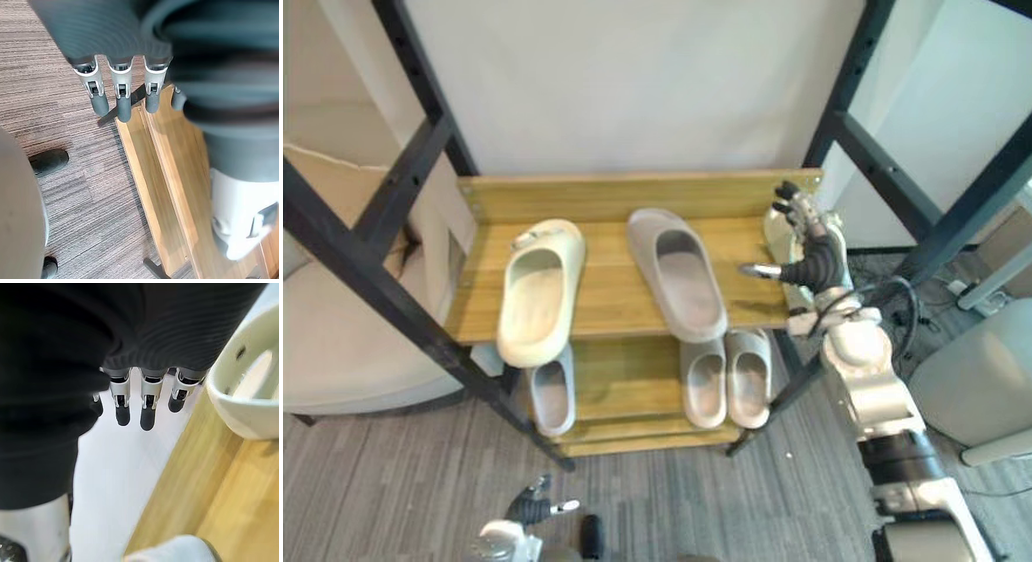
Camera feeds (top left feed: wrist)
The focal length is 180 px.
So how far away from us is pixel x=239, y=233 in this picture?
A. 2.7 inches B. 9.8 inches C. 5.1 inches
A. 2.7 inches
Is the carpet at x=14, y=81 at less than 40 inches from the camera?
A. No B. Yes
B. Yes
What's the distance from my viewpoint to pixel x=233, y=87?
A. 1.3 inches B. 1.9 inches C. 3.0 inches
B. 1.9 inches
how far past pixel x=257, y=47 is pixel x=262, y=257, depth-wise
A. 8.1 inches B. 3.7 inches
A. 8.1 inches
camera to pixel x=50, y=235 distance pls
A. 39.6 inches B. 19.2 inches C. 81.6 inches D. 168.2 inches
B. 19.2 inches
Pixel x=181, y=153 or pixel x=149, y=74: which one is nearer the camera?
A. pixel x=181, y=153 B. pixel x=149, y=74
B. pixel x=149, y=74
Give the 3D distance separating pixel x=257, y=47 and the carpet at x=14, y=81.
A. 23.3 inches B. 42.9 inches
A. 23.3 inches
